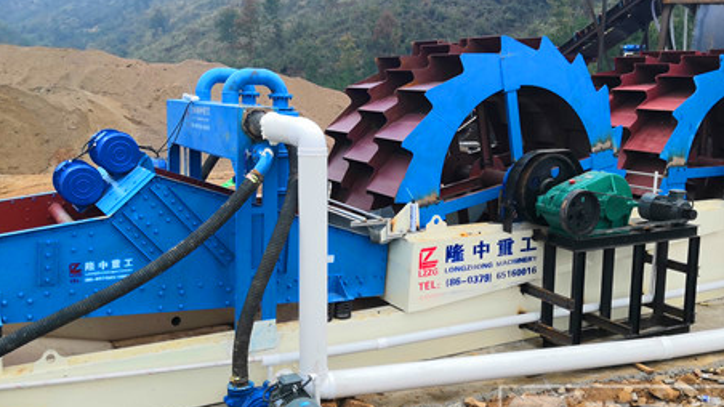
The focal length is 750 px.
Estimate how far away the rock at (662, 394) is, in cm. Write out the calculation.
Endpoints: (650, 388), (679, 396)
Real size ≈ 23.8 cm
Size in the image = √((679 - 650)² + (396 - 388)²) = 30 px
Distance from the camera = focal length · real size / size in the image = 750 · 23.8 / 30 = 595.0 cm
